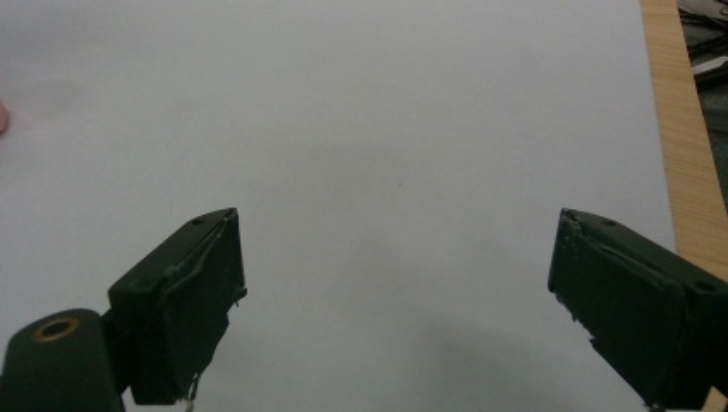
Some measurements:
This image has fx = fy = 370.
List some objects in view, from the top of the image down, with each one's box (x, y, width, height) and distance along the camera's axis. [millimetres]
1. white paper sheet: [0, 0, 673, 412], 175 mm
2. black cable: [678, 9, 50, 22], 1263 mm

